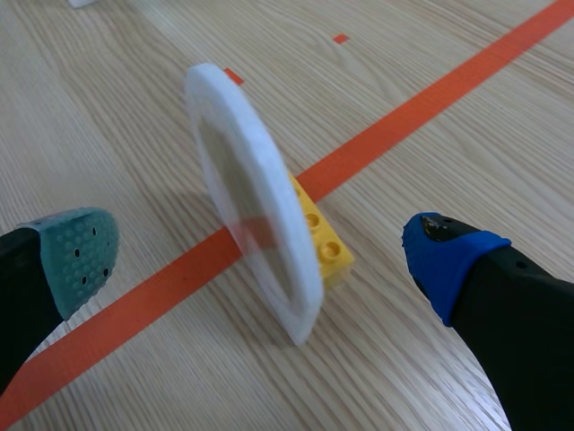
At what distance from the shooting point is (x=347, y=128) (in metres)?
0.208

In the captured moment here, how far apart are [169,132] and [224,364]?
139mm

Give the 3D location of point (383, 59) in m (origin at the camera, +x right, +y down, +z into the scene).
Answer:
(0.062, -0.105, 0.238)

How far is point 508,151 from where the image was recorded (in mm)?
195

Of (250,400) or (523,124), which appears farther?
(523,124)

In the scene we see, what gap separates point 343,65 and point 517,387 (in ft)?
0.701

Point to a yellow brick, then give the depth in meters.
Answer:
[323, 237], 0.134 meters

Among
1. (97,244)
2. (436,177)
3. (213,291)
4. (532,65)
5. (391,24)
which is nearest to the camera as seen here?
(97,244)

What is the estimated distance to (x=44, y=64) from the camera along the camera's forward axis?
252 millimetres

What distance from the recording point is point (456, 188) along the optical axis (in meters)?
0.185

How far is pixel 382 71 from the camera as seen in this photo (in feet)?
0.762

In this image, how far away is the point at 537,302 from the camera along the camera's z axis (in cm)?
6.7

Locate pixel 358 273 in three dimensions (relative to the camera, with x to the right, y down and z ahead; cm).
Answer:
(3.1, 2.8, 16.4)

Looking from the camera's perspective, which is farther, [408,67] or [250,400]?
[408,67]

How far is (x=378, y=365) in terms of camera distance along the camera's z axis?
14.4 centimetres

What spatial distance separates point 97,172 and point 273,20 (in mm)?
172

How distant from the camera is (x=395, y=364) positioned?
0.144 metres

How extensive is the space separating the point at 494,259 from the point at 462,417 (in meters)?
0.089
